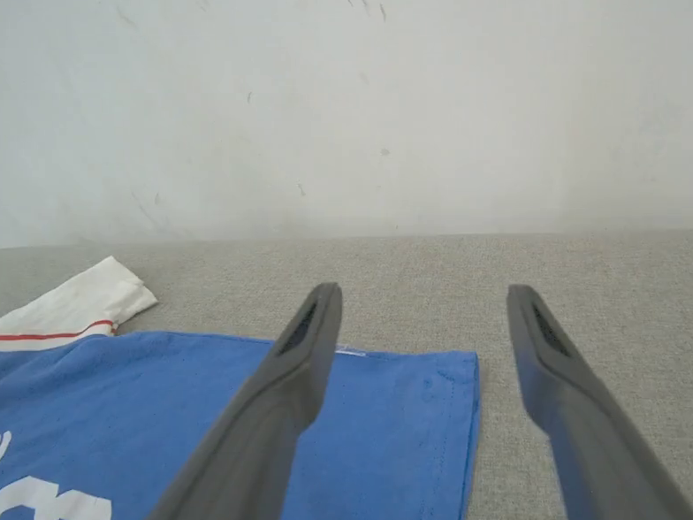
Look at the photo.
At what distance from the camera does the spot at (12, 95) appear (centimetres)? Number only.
65.8
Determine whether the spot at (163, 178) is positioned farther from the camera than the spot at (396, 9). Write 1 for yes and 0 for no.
1
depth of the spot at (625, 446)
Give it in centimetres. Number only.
6.1
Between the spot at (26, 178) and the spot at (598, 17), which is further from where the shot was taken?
spot at (26, 178)
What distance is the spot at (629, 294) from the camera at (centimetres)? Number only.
30.4
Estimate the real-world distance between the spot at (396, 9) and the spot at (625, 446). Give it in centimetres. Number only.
47.7
